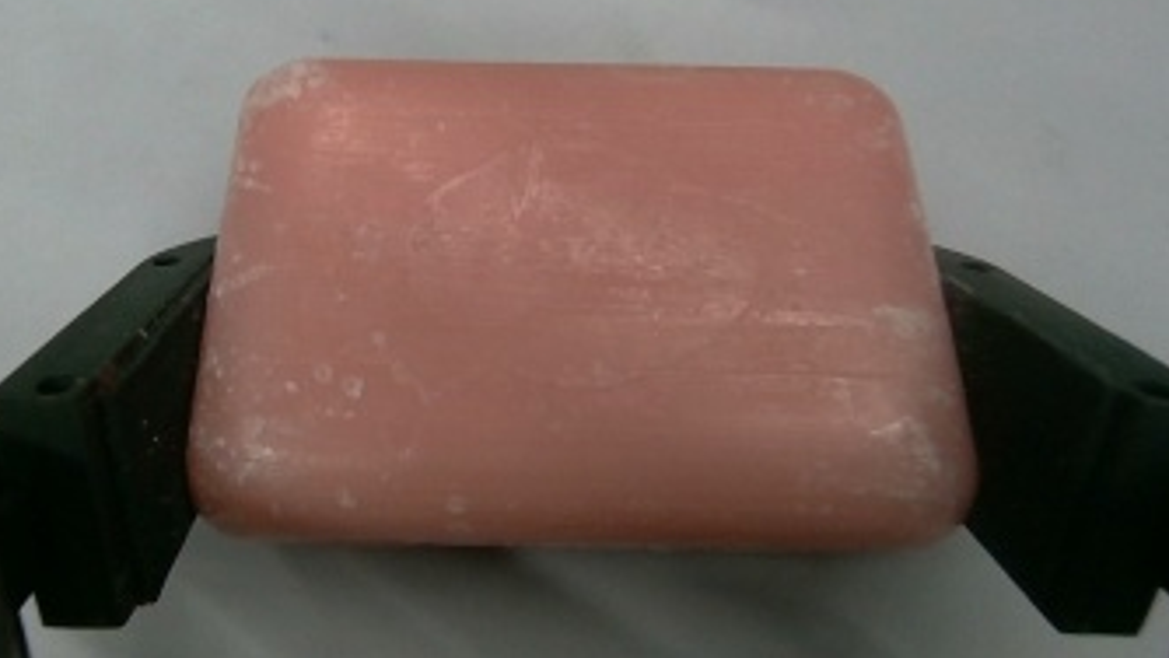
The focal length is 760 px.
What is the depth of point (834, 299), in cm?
7.2
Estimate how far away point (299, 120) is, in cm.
7.9
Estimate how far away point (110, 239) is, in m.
0.11
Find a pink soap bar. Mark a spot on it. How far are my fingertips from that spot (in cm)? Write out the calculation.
Where the fingertips would meet: pixel (552, 296), depth ≈ 11.2 cm
Pink soap bar: pixel (579, 330), depth ≈ 7.0 cm
Forward = object depth - fingertip depth = 7.0 - 11.2 = -4.2 cm
Right of the fingertips ≈ -0.1 cm
Down from the fingertips ≈ 0.1 cm
Distance = √(forward² + right² + down²) = √((-4.2)² + (-0.1)² + 0.1²) = 4.2 cm
